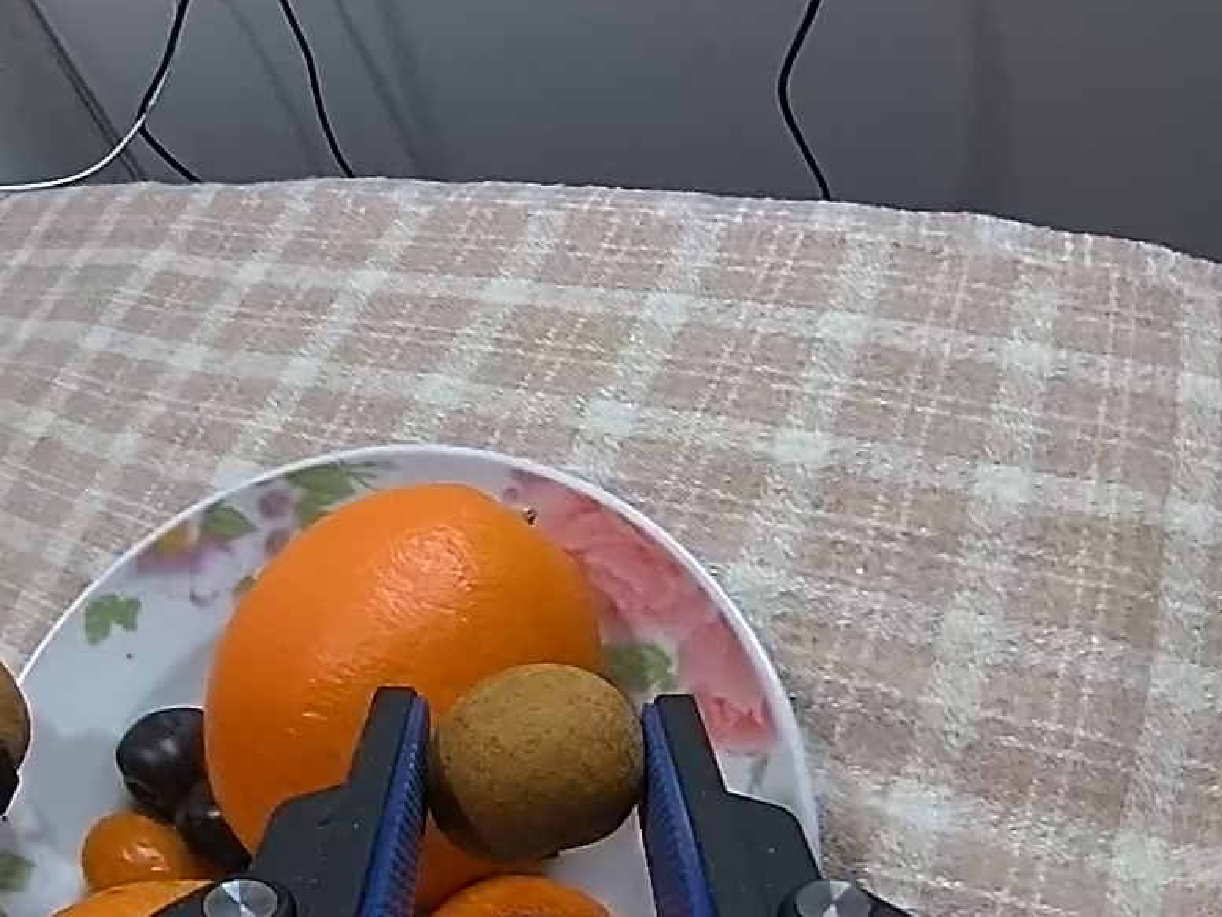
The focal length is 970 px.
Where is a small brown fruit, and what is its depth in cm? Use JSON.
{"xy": [537, 763], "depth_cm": 10.6}
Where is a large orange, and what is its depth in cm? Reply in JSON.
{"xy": [423, 585], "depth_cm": 14.6}
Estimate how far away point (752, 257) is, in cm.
25.7
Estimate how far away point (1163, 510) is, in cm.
18.1
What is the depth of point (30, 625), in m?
0.26
